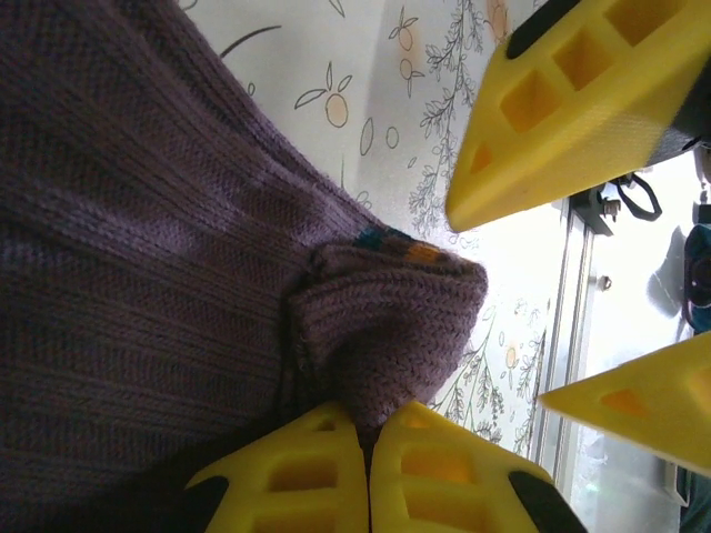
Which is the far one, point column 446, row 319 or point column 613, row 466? As for point column 446, row 319 and point column 613, row 466, the farther away is point column 613, row 466.
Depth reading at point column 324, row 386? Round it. Judging by eye, point column 324, row 386 is 0.09 m from the camera.
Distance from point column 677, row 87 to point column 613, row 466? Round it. In the real scene, point column 613, row 466 and point column 677, row 87 are separated by 0.34 m, point to point.
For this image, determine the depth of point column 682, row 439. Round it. Point column 682, row 439 sits 0.07 m from the camera.
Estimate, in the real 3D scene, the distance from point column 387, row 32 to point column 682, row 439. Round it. Point column 387, row 32 and point column 682, row 439 sit about 0.12 m from each other.
